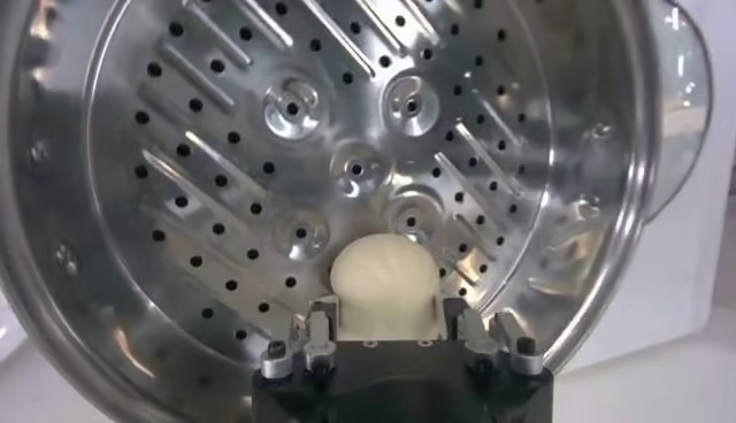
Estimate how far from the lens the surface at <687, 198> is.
50.1 cm.
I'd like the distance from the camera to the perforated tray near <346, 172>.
23.3 cm.
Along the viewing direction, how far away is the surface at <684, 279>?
52.8 cm.
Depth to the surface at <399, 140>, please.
23.8 cm.
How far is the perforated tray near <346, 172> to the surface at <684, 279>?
55.2 cm.
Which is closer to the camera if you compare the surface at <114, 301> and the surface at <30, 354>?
The surface at <114, 301>.
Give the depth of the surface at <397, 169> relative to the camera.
24.1 cm.
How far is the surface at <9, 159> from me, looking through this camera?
13.1 cm.
